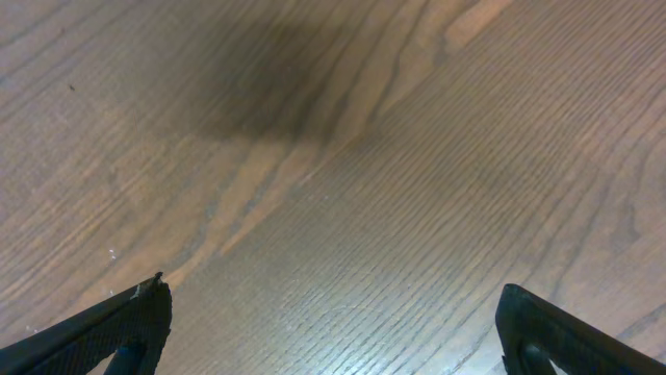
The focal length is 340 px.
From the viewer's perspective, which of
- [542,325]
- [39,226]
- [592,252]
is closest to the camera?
[542,325]

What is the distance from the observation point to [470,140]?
0.787 ft

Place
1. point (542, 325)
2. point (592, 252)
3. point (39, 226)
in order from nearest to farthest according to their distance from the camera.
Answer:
point (542, 325) → point (592, 252) → point (39, 226)

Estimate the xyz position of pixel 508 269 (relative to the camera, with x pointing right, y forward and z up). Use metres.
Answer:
(0.124, 0.232, -0.058)

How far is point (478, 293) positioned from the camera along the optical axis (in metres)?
0.232

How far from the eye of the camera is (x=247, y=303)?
24.0 centimetres

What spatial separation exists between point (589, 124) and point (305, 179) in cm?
20.5

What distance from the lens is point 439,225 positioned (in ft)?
0.777

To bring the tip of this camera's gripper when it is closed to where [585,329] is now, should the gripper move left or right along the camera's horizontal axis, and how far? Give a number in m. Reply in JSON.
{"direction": "right", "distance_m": 0.051}

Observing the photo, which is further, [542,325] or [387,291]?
[387,291]

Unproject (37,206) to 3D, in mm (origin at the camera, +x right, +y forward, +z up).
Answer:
(-222, 254, -16)

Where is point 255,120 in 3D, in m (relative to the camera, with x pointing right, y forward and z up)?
(-0.055, 0.250, 0.048)

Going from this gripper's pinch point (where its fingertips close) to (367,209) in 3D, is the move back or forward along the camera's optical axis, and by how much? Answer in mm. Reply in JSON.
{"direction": "forward", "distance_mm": 145}

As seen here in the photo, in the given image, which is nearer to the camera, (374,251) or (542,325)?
(542,325)

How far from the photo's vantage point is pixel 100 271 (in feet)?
0.814

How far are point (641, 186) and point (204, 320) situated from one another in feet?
1.052

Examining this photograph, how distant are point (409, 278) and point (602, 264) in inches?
5.19

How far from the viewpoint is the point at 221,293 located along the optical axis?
0.242m

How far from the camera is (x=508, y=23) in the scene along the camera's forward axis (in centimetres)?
24.4

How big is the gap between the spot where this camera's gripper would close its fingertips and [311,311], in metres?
0.153

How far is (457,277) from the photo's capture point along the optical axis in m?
0.234

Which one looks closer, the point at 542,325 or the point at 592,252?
the point at 542,325

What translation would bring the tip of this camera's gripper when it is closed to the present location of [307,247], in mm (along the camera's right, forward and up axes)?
(-16, 146, -9)

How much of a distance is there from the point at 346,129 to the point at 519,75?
5.15 inches

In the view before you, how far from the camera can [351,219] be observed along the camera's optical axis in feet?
0.789

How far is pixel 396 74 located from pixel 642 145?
178 mm

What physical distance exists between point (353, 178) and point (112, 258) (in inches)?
7.37
